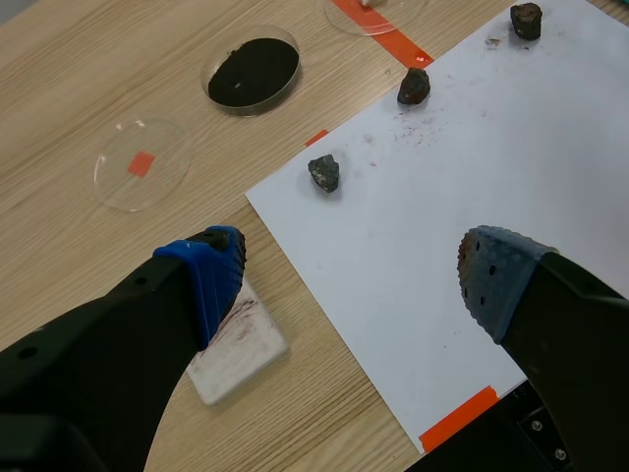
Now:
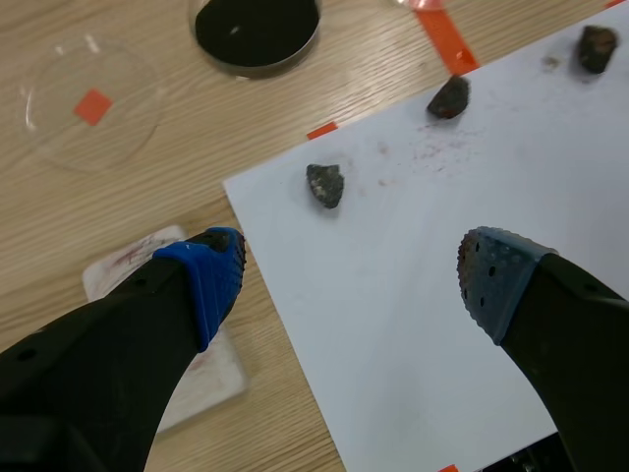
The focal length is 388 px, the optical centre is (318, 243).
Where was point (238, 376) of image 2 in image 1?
[279, 337]
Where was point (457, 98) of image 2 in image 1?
[417, 83]
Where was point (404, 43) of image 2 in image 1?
[369, 60]
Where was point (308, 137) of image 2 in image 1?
[306, 144]
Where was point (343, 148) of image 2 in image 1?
[336, 146]
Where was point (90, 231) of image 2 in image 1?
[148, 253]
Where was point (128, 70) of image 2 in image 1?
[163, 132]
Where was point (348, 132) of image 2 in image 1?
[337, 133]
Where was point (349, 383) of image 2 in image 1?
[376, 330]
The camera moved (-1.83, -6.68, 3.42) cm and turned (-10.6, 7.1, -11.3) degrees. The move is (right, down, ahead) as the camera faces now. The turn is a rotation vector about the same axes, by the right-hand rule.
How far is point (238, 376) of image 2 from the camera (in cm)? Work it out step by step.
In image 1: (279, 337)
Lens distortion: small
Without the rotation = (279, 337) rotated by (10.6, -7.1, 11.3) degrees = (221, 251)
Disparity in y = 251 - 376 = -125 px
Pixels from centre = 251 - 243 = 8 px
Depth = (focal length × move down - pixels from centre × move ahead) / disparity = (388 × (-6.68) - 8 × 3.42) / (-125) = (-2591.84 - 27.36) / (-125) = -2619.2 / (-125) = 21.0 cm
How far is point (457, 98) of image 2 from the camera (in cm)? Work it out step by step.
In image 1: (417, 83)
Lens distortion: small
Without the rotation = (417, 83) rotated by (10.6, -7.1, 11.3) degrees = (412, 18)
Disparity in y = 18 - 98 = -80 px
Pixels from centre = 18 - 243 = -225 px
Depth = (focal length × move down - pixels from centre × move ahead) / disparity = (388 × (-6.68) - (-225) × 3.42) / (-80) = (-2591.84 - (-769.5)) / (-80) = -1822.34 / (-80) = 22.8 cm
